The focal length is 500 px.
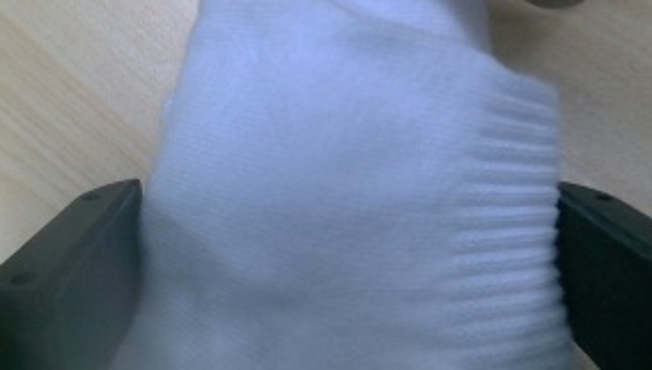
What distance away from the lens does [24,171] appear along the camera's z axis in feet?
0.382

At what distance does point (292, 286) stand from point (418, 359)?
0.070ft

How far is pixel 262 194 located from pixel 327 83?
0.062 ft

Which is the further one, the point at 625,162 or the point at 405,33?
the point at 625,162

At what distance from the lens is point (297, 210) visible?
0.074 metres

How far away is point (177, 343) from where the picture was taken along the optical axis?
8.1 centimetres

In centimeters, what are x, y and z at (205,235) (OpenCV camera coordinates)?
(-1.9, 0.8, 7.7)

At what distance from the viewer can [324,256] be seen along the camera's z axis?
0.074 metres

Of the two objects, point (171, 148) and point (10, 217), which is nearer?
point (171, 148)

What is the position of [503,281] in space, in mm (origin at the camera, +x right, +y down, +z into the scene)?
(27, 15, 77)

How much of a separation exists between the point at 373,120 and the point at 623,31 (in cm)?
7.5

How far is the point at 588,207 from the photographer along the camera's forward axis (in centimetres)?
7.9

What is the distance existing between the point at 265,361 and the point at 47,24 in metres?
0.102

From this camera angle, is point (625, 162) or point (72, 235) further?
point (625, 162)

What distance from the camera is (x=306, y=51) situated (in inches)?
2.87

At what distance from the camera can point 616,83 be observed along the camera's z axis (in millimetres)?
111

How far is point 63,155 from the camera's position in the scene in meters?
0.117

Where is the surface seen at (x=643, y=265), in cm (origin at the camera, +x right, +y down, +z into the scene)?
(4.2, 1.1, 6.8)

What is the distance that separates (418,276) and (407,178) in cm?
1.5

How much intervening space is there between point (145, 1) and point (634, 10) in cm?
11.3

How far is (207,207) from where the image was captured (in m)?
0.077
